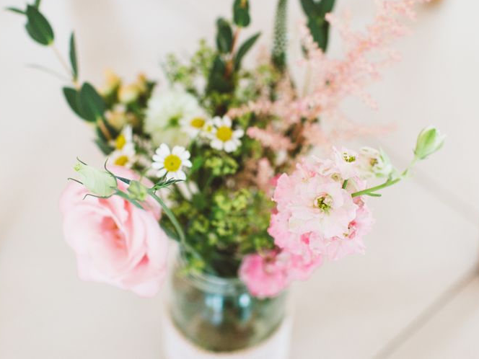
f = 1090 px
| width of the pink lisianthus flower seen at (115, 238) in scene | 71 mm. |
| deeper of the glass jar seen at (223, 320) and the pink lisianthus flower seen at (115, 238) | The glass jar. |
